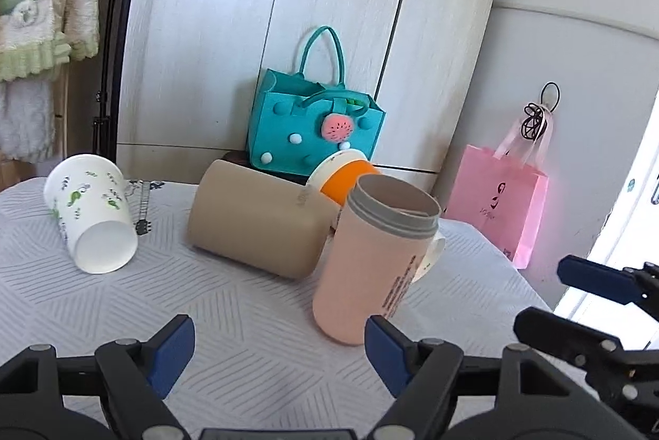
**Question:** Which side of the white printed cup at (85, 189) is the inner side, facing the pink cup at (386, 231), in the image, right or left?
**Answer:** Right.

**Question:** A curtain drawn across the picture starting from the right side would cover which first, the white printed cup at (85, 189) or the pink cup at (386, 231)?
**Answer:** The pink cup.

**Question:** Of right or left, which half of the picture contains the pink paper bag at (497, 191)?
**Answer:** Right.

